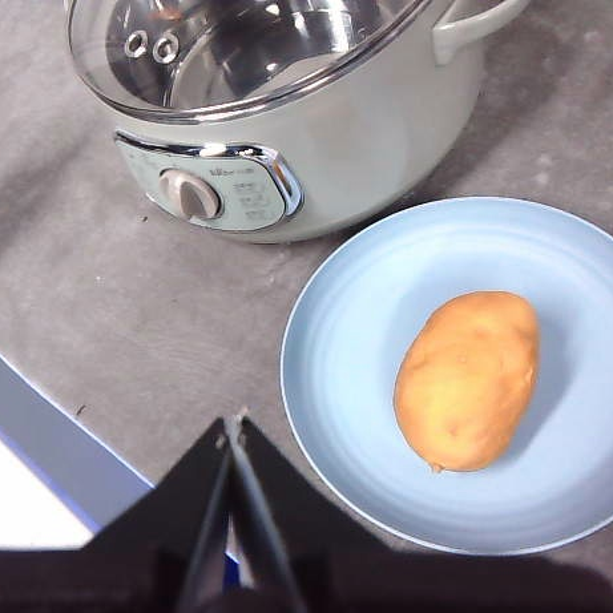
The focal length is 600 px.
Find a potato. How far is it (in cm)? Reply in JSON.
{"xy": [466, 379], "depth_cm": 27.7}
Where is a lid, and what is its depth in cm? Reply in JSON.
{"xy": [182, 60], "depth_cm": 43.4}
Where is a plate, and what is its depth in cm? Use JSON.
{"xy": [572, 471], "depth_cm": 29.6}
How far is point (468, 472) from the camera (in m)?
0.311
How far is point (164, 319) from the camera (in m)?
0.427
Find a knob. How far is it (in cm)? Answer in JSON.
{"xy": [190, 196], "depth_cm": 34.8}
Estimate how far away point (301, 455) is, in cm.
34.9
